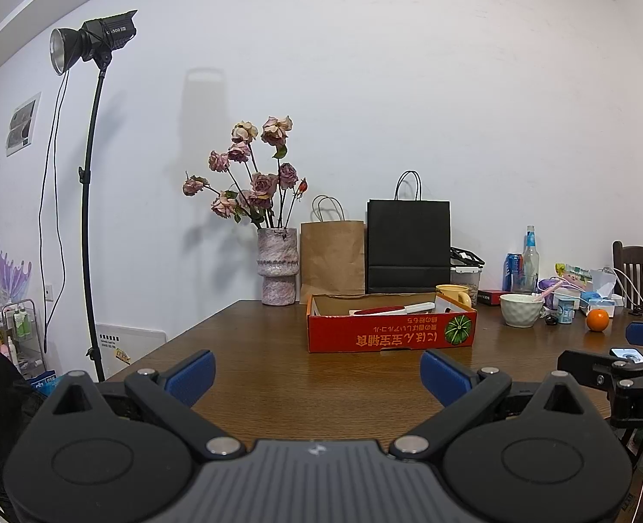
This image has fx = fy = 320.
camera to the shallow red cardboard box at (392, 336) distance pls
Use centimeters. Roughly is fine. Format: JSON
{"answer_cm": 57}
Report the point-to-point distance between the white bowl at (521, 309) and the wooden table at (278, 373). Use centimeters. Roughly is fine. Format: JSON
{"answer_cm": 58}
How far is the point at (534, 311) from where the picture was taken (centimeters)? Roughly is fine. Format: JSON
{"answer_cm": 65}
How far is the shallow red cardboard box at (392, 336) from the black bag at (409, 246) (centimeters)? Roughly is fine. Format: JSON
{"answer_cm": 44}
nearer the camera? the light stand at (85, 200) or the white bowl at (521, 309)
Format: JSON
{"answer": "white bowl"}
